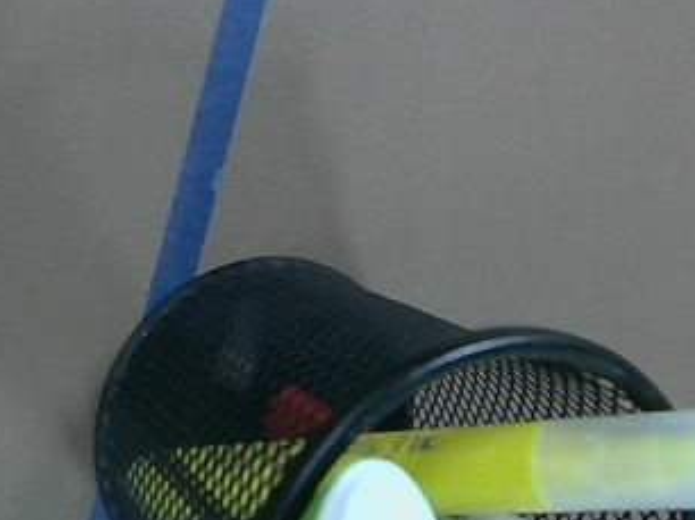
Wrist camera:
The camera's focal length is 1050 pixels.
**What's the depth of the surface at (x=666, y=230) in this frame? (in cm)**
around 30.5 cm

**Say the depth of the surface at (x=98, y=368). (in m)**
around 0.235 m

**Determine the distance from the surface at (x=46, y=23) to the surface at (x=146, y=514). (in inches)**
around 4.1 in

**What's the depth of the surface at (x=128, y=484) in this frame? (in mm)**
around 219 mm

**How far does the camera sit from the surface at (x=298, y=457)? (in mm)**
around 154 mm

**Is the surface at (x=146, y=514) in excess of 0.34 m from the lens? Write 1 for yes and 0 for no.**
0

